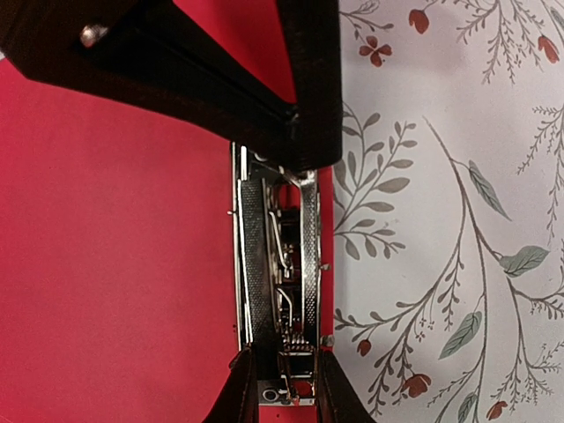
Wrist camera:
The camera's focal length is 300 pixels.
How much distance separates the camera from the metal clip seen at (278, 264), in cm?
About 9.3 cm from the camera.
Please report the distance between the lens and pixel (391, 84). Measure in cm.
About 9.6 cm.
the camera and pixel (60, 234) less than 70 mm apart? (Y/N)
N
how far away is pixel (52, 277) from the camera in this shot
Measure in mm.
Maybe 102 mm.
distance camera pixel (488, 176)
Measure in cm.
About 9.4 cm.
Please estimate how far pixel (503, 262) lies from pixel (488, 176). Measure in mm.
About 34 mm apart.
